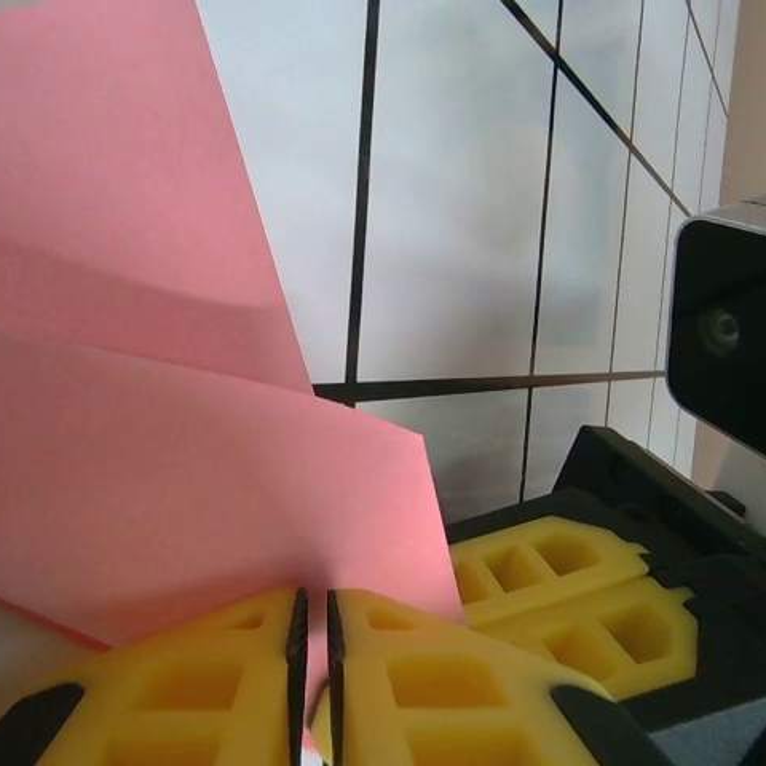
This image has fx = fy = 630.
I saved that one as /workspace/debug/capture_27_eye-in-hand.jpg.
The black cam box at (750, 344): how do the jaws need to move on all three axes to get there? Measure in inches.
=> 3.0 inches right; 1.2 inches up; 1.3 inches forward
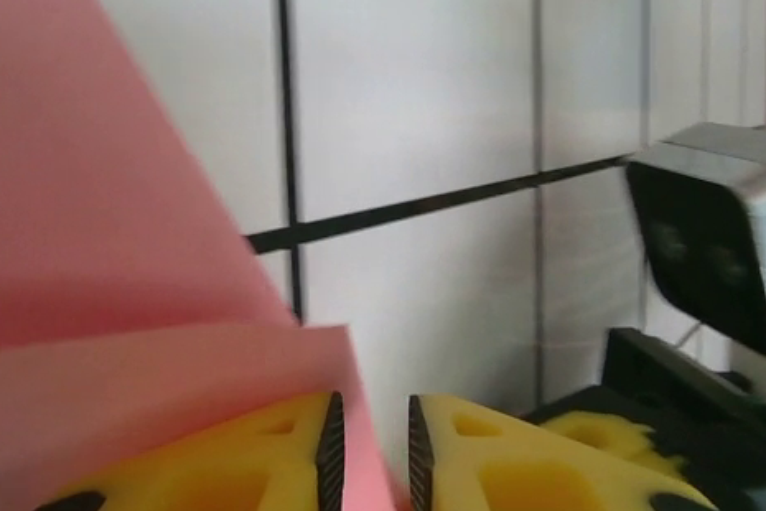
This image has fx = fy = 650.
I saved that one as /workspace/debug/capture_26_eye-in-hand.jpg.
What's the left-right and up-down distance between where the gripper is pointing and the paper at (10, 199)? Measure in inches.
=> 1.8 inches left; 1.4 inches up
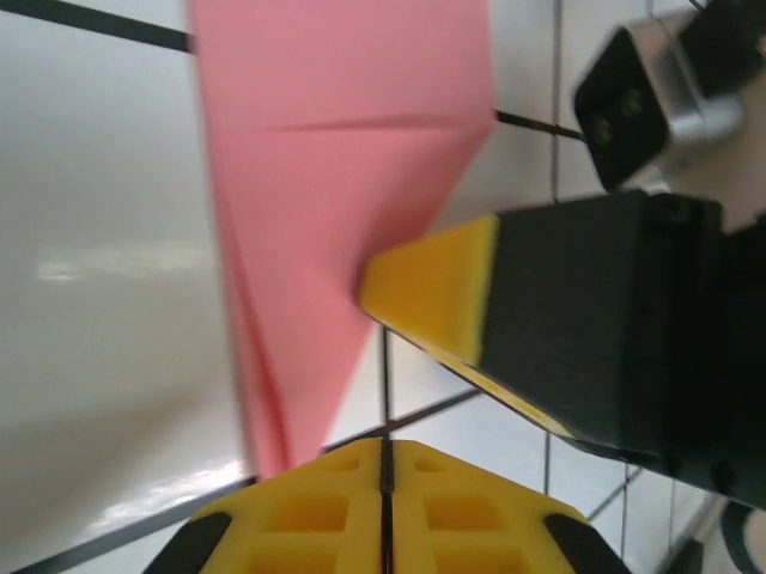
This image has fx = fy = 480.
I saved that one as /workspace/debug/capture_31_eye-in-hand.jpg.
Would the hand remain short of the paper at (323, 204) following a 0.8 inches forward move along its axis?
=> Yes
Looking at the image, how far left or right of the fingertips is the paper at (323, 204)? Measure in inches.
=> 0.7 inches left
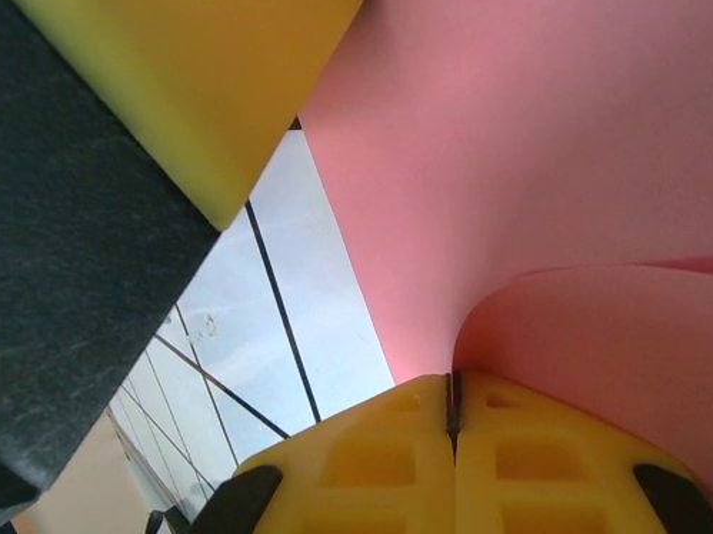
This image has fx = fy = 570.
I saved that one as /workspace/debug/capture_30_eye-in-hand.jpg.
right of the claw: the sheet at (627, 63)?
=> Yes
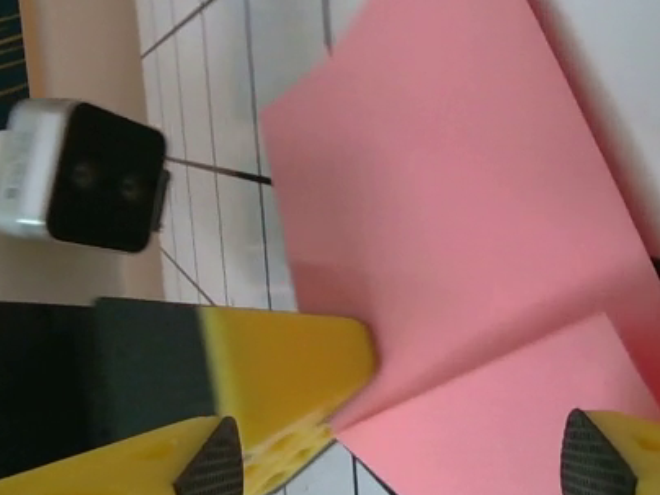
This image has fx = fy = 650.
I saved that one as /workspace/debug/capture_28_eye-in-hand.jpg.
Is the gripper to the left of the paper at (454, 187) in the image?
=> Yes
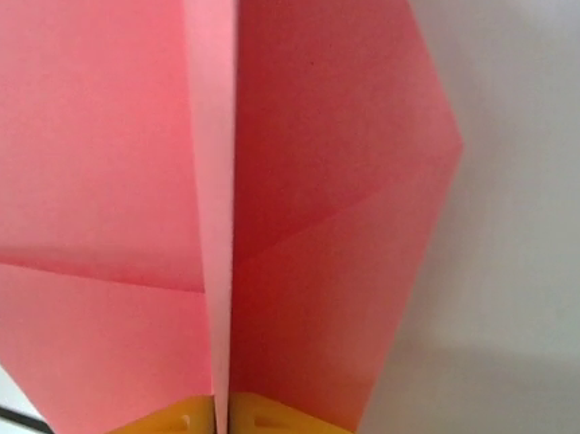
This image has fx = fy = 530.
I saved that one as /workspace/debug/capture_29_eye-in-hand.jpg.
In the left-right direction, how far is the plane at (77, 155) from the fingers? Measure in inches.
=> 1.0 inches left
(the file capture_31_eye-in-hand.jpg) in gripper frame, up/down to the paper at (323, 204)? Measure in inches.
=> 1.5 inches up
